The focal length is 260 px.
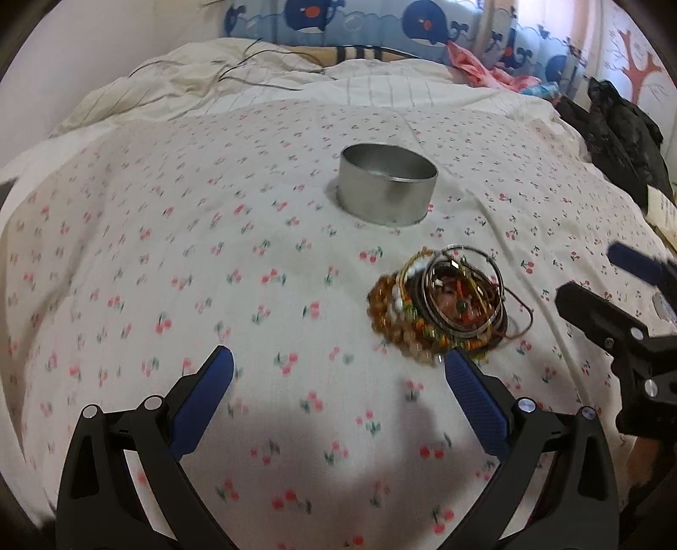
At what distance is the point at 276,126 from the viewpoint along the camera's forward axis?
383 millimetres

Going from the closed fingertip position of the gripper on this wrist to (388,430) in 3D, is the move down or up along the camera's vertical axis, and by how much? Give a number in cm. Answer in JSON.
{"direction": "down", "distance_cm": 4.6}

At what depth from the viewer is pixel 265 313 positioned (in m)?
0.173

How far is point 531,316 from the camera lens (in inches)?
6.57

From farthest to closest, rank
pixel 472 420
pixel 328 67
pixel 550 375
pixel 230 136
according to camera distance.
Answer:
1. pixel 328 67
2. pixel 230 136
3. pixel 550 375
4. pixel 472 420

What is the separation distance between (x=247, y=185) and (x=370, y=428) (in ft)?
0.858

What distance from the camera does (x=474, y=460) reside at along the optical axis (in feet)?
0.321

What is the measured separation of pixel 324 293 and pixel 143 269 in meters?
0.170

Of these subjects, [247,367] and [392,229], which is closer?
[247,367]

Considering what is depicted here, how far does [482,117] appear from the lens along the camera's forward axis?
1.572 ft

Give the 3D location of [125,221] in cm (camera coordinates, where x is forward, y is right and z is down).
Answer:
(23.0, -25.2, -6.5)

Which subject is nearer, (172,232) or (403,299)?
(403,299)

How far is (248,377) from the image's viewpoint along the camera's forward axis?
0.453 ft

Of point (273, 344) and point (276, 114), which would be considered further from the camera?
point (276, 114)

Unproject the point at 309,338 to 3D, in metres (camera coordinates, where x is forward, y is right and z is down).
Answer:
(0.161, -0.017, 0.039)

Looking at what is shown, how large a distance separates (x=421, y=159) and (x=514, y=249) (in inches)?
5.39

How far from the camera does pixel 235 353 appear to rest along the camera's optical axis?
15.0 centimetres

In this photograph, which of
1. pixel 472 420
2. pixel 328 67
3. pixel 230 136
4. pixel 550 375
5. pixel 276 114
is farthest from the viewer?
pixel 328 67

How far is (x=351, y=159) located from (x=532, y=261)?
0.216m

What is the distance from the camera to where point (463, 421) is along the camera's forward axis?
11.7 cm

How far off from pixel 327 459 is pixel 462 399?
70 millimetres

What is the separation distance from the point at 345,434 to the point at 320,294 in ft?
0.324

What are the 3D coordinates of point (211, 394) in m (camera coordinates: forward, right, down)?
(0.086, -0.049, 0.046)

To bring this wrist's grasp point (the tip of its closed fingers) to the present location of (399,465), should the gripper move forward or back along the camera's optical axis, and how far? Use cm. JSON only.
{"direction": "back", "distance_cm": 2.8}

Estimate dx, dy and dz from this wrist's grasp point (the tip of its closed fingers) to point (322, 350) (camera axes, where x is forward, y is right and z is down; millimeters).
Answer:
(25, -8, 11)

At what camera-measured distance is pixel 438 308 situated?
16.2cm

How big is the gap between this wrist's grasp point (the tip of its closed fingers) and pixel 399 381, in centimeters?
4.7
